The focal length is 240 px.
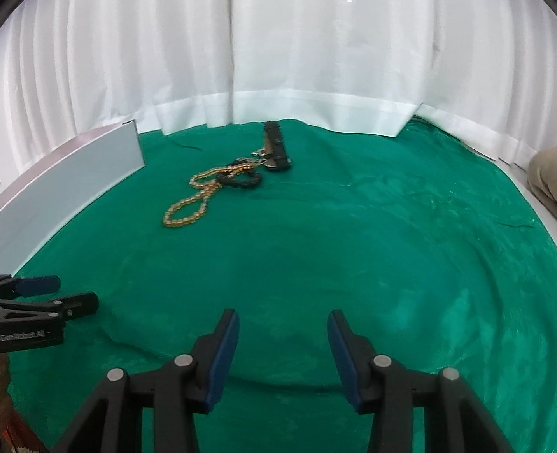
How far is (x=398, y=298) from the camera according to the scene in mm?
158

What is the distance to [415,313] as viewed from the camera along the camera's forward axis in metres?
0.145

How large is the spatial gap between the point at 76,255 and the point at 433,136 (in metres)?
0.762

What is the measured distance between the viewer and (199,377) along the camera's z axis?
0.214 feet

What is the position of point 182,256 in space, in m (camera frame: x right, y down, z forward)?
(-0.092, 0.027, 0.216)

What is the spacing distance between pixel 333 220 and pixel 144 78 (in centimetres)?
65.7

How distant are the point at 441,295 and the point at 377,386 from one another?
0.437ft

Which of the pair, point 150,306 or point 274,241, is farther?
point 274,241

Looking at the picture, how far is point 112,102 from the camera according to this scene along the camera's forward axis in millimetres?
564

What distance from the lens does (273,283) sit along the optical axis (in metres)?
0.179

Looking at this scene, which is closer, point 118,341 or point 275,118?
point 118,341

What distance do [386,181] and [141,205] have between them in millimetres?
333

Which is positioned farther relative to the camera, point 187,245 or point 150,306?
point 187,245

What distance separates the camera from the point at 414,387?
0.059 m

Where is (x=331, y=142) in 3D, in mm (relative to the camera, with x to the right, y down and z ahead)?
(95, -155, 417)

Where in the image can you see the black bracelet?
[241,180]

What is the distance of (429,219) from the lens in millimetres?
235

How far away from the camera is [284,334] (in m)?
0.143
